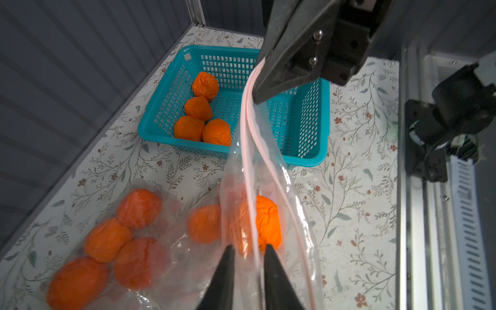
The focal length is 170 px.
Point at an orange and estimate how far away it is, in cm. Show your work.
Location: (109, 236)
Edge pixels: (93, 228), (119, 250)
Size in the image = sqrt((119 - 93)^2 + (250 - 228)^2) = 34 px
Physical size ≈ 5.6 cm
Distance = focal length * physical size / size in the image = 170 * 5.6 / 34 = 28.0 cm
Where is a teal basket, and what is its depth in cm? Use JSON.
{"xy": [298, 108], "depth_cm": 44.8}
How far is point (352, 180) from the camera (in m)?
0.369
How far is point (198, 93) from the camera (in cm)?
44.4
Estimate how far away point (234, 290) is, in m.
0.079
